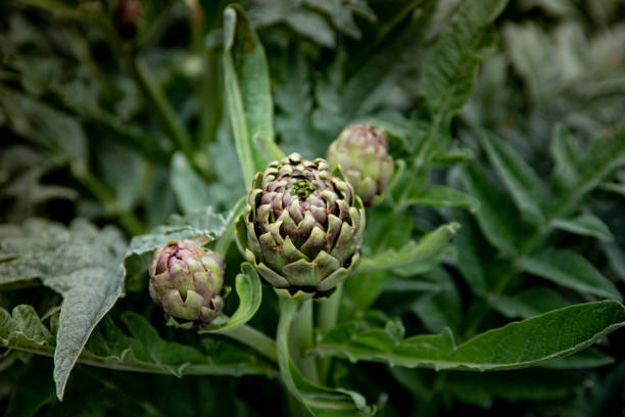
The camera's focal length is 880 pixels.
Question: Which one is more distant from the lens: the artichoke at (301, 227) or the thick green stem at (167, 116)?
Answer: the thick green stem

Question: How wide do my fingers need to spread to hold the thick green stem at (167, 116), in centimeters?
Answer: 2 centimeters

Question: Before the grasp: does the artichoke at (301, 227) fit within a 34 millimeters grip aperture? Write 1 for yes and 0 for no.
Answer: 0

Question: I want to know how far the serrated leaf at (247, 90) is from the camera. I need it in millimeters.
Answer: 689 millimeters

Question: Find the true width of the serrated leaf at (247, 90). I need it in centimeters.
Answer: 3 centimeters

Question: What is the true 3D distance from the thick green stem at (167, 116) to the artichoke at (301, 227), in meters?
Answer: 0.38 meters

